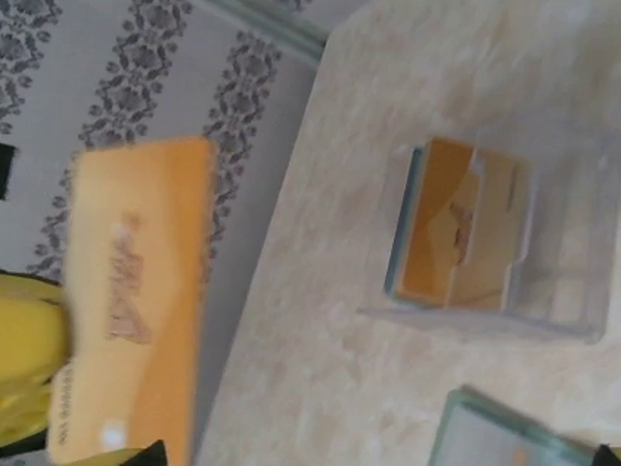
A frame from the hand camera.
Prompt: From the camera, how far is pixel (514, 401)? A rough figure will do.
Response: around 28 cm

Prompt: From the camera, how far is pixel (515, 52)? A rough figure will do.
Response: around 39 cm

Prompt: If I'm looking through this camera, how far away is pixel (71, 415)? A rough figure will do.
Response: around 16 cm

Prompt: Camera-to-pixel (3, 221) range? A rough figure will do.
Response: around 69 cm

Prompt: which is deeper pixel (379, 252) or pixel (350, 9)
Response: pixel (350, 9)

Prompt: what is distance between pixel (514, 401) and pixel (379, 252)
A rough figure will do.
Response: around 20 cm

